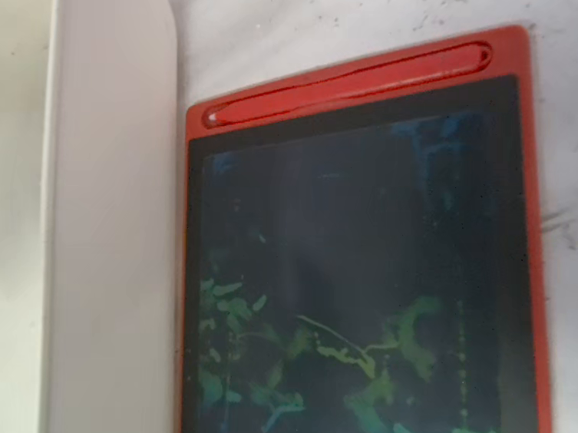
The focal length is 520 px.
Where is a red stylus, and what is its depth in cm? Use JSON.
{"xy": [345, 84], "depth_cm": 20.2}
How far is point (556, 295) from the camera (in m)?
0.16
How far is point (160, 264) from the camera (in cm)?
22.8
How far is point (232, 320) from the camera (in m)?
0.22
